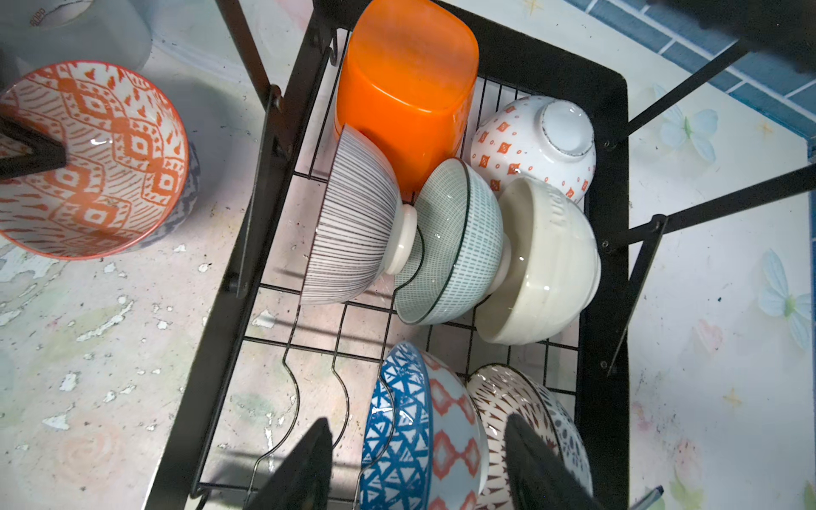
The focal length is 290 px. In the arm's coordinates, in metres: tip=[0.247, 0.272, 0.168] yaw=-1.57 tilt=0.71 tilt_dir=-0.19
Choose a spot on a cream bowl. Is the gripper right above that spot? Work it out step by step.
Cream bowl: at (548, 264)
Going straight down, the gripper lands at: (384, 378)
Gap right in the picture ≈ 0.084 m
Gap up in the picture ≈ 0.065 m
Picture right, in the arm's axes = (cos(yaw), sin(yaw)) = (cos(-1.57), sin(-1.57)) = (0.001, -1.000)
Picture up, in the arm's axes = (-sin(yaw), cos(yaw)) = (1.000, 0.001)
Move = gap right · picture right + gap up · picture up = 0.084 · (0.001, -1.000) + 0.065 · (1.000, 0.001) = (0.065, -0.084) m
Target = tip + move = (0.247, 0.272) + (0.065, -0.084) = (0.312, 0.188) m
Distance to move = √(0.065² + (-0.084)²) = 0.106 m
Lined up (within 0.02 m)? 0.106 ≥ 0.02, so no
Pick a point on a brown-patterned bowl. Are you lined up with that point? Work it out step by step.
Brown-patterned bowl: at (508, 398)
Going straight down, the gripper lands at: (384, 378)
Gap right in the picture ≈ 0.074 m
Gap up in the picture ≈ -0.007 m
Picture right, in the arm's axes = (cos(yaw), sin(yaw)) = (cos(-1.57), sin(-1.57)) = (0.001, -1.000)
Picture up, in the arm's axes = (-sin(yaw), cos(yaw)) = (1.000, 0.001)
Move = gap right · picture right + gap up · picture up = 0.074 · (0.001, -1.000) + (-0.007) · (1.000, 0.001) = (-0.007, -0.074) m
Target = tip + move = (0.247, 0.272) + (-0.007, -0.074) = (0.240, 0.198) m
Distance to move = √((-0.007)² + (-0.074)²) = 0.074 m
Lined up (within 0.02 m)? 0.074 ≥ 0.02, so no
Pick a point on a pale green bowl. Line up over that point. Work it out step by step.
Pale green bowl: at (460, 247)
Going straight down, the gripper lands at: (384, 378)
Gap right in the picture ≈ 0.033 m
Gap up in the picture ≈ 0.072 m
Picture right, in the arm's axes = (cos(yaw), sin(yaw)) = (cos(-1.57), sin(-1.57)) = (0.001, -1.000)
Picture up, in the arm's axes = (-sin(yaw), cos(yaw)) = (1.000, 0.001)
Move = gap right · picture right + gap up · picture up = 0.033 · (0.001, -1.000) + 0.072 · (1.000, 0.001) = (0.072, -0.033) m
Target = tip + move = (0.247, 0.272) + (0.072, -0.033) = (0.319, 0.239) m
Distance to move = √(0.072² + (-0.033)²) = 0.079 m
Lined up before moving (within 0.02 m)? 0.079 ≥ 0.02, so no
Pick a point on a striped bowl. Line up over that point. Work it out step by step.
Striped bowl: at (357, 220)
Going straight down, the gripper lands at: (384, 378)
Gap right in the picture ≈ -0.022 m
Gap up in the picture ≈ 0.084 m
Picture right, in the arm's axes = (cos(yaw), sin(yaw)) = (cos(-1.57), sin(-1.57)) = (0.001, -1.000)
Picture up, in the arm's axes = (-sin(yaw), cos(yaw)) = (1.000, 0.001)
Move = gap right · picture right + gap up · picture up = -0.022 · (0.001, -1.000) + 0.084 · (1.000, 0.001) = (0.084, 0.022) m
Target = tip + move = (0.247, 0.272) + (0.084, 0.022) = (0.331, 0.294) m
Distance to move = √(0.084² + 0.022²) = 0.087 m
Lined up before moving (within 0.02 m)? 0.087 ≥ 0.02, so no
